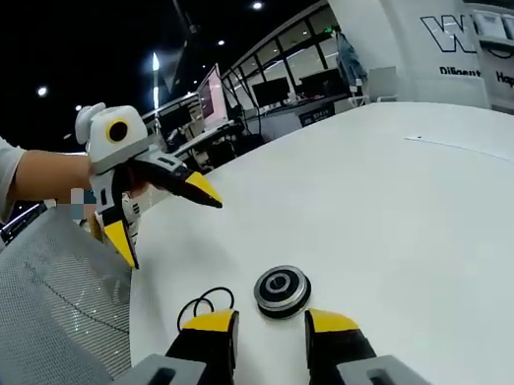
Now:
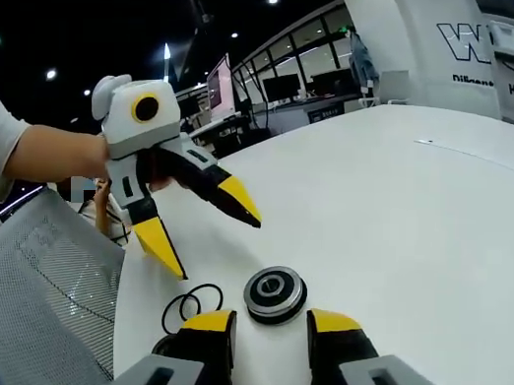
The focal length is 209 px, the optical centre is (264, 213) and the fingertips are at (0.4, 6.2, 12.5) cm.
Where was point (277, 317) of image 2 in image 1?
[284, 311]
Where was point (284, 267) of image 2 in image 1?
[289, 266]
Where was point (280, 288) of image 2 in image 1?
[286, 284]
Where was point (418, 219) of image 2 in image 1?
[410, 213]
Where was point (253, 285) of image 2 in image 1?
[262, 283]
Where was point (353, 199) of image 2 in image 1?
[347, 199]
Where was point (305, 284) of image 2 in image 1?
[309, 280]
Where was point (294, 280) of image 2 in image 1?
[299, 277]
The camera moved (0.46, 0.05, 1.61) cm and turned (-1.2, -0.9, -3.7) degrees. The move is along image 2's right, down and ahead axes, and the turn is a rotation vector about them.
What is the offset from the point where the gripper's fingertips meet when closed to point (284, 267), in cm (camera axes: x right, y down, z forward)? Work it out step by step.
Match in image 1: (289, 266)
Lens distortion: small
Corrected for the turn = (289, 266) rotated by (1.2, 0.9, 3.7) degrees = (289, 263)
Disparity in x = 289 - 284 = 5 px, too small to triangulate
Depth by eye ≈ 14.9 cm
Right of the camera = (x - centre x) · depth / focal length = (284 - 264) · 14.9 / 209 = 1.4 cm
Down from the camera = (y - centre y) · depth / focal length = (267 - 213) · 14.9 / 209 = 3.8 cm
From the fingertips = (right, down, depth) - fingertips = (1.4, 3.8, 14.9) - (0.4, 6.2, 12.5) = (1.0, -2.4, 2.4) cm
Between the fingers? no
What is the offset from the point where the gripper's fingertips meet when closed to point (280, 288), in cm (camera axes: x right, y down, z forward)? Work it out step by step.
Match in image 1: (286, 284)
Lens distortion: small
Corrected for the turn = (286, 284) rotated by (1.2, 0.9, 3.7) degrees = (285, 281)
Disparity in y = 281 - 288 = -7 px, too small to triangulate
Depth by eye ≈ 13.2 cm
Right of the camera ≈ 1.0 cm
Down from the camera ≈ 4.9 cm
From the fingertips = (right, down, depth) - fingertips = (1.0, 4.9, 13.2) - (0.4, 6.2, 12.5) = (0.6, -1.3, 0.7) cm
Between the fingers? maybe
